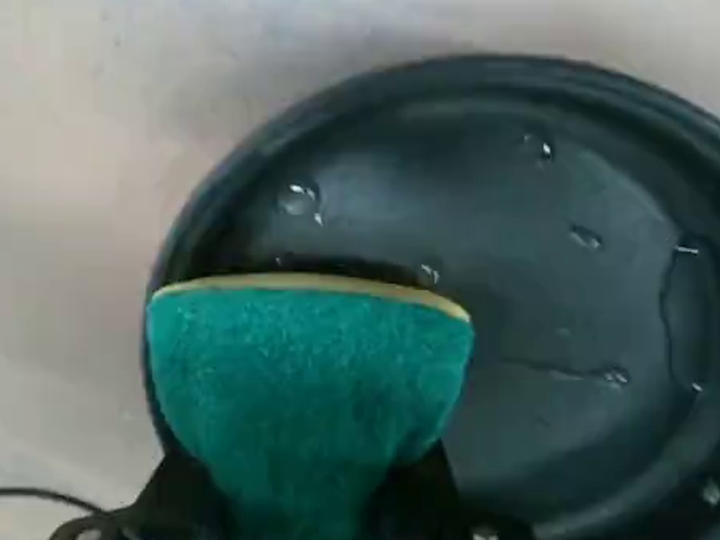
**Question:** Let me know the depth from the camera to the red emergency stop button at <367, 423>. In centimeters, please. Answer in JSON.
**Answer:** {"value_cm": null}

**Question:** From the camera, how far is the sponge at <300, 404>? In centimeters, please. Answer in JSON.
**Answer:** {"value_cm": 12.2}

